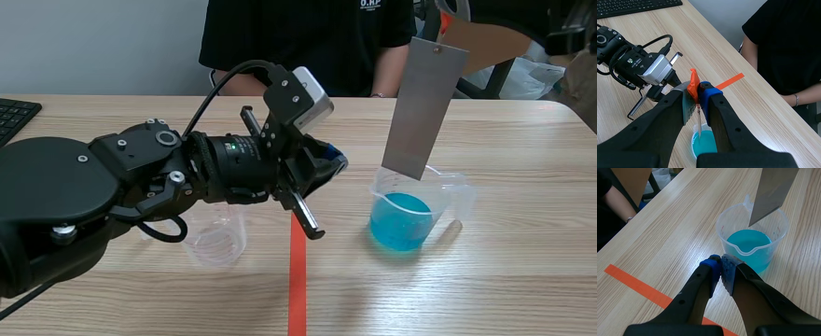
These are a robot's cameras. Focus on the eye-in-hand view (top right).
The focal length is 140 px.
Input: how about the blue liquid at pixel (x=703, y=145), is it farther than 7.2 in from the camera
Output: Yep.
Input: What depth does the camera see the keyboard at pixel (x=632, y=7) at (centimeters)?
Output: The keyboard at pixel (x=632, y=7) sits about 61.1 cm away.
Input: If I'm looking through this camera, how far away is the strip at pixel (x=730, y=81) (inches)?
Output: Maybe 19.9 in.
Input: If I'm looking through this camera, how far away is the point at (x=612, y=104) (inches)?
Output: It's 15.5 in away.
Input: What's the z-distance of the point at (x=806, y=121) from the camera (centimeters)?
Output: 68.5 cm.
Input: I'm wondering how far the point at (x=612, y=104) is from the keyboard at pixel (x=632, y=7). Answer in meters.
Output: About 0.466 m apart.
